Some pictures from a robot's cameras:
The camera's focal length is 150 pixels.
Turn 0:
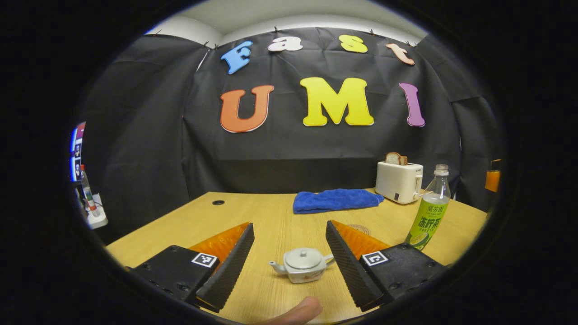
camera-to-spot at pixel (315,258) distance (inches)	6.0
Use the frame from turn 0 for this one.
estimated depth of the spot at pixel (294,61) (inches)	23.9
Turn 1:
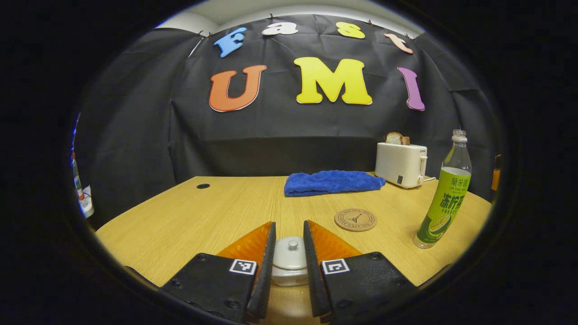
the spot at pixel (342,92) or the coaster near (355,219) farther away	spot at pixel (342,92)
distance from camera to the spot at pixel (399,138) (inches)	15.5
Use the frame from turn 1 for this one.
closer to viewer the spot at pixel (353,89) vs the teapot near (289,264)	teapot near (289,264)
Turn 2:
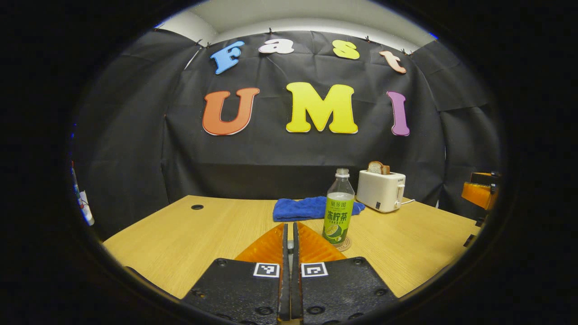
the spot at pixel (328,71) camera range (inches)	23.7
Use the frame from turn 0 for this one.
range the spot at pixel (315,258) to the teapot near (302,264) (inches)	0.8
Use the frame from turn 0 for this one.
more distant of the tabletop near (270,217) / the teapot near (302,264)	tabletop
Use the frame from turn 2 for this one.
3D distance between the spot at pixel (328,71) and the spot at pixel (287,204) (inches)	30.7
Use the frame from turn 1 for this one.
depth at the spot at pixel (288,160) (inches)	23.2
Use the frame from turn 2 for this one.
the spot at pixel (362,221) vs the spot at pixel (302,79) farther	spot at pixel (302,79)
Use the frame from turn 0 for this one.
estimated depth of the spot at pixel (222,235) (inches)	4.2
